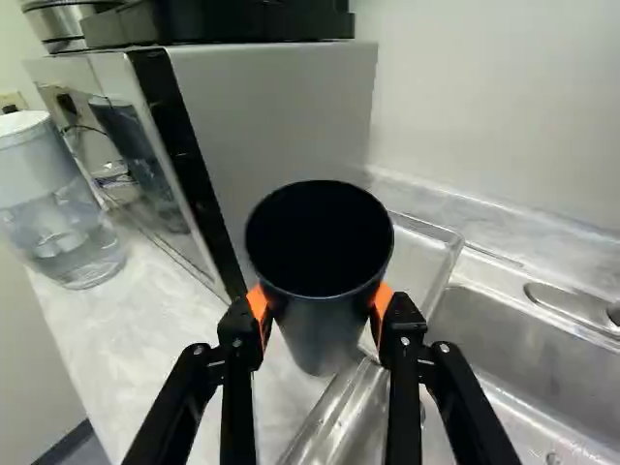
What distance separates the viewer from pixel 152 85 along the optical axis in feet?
0.547

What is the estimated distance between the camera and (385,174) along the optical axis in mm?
529

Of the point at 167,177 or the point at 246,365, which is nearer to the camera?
the point at 246,365

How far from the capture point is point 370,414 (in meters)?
0.272

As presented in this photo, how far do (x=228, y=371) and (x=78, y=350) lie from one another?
0.382 m

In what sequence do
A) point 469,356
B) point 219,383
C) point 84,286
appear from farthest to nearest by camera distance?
1. point 469,356
2. point 84,286
3. point 219,383

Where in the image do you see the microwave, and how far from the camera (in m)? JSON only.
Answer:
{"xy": [282, 116], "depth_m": 0.271}

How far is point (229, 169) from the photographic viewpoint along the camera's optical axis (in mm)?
241

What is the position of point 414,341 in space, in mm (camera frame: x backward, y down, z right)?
(-126, 54, 52)

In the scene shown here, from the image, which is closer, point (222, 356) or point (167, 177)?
point (222, 356)

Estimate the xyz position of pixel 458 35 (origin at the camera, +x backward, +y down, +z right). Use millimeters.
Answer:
(-351, -327, 218)

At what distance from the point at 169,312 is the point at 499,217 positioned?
0.604 metres

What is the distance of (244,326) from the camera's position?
12.7 cm

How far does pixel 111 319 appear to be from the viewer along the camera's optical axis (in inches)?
14.07

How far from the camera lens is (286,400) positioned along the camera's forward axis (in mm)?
274

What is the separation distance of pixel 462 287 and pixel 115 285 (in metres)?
0.615

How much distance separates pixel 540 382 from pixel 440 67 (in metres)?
0.571

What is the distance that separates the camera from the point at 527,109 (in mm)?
351

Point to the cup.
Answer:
(326, 339)
